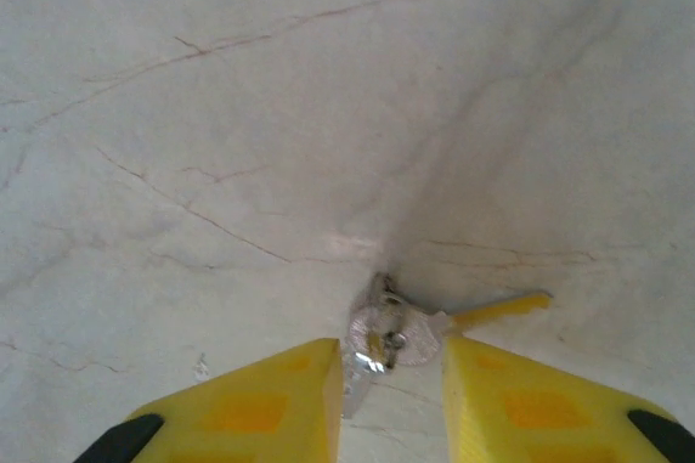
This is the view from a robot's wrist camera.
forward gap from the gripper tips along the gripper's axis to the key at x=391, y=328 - 1.2cm
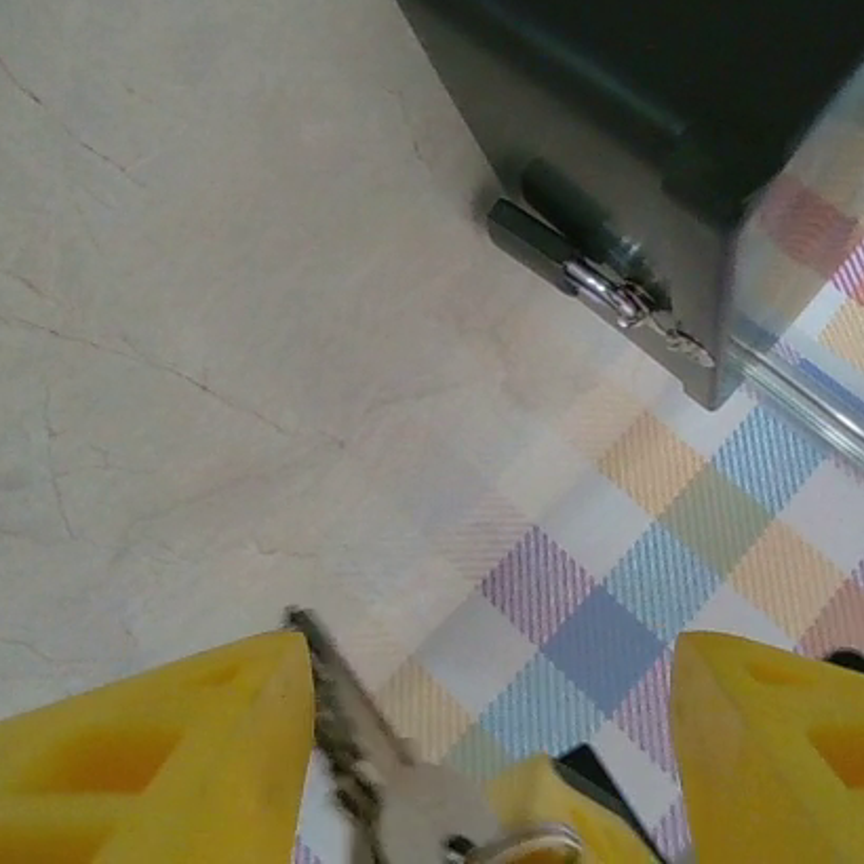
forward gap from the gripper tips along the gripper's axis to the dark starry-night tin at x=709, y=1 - 7.2cm
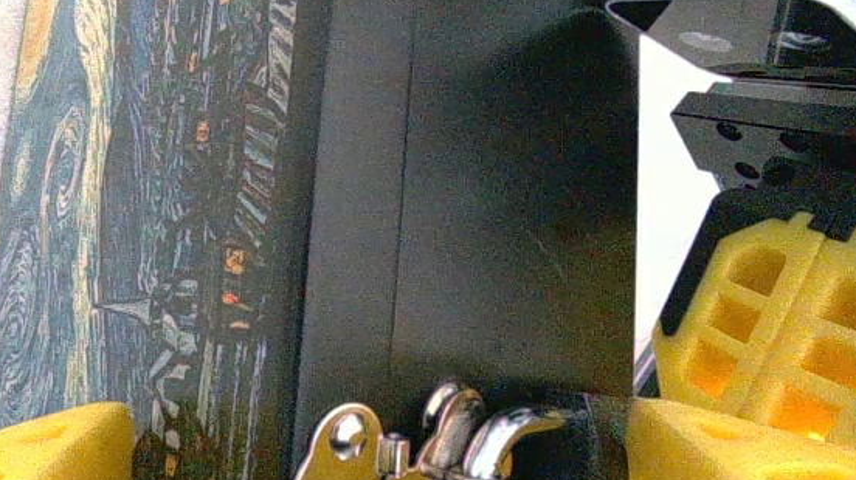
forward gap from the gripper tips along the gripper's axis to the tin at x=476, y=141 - 1.7cm
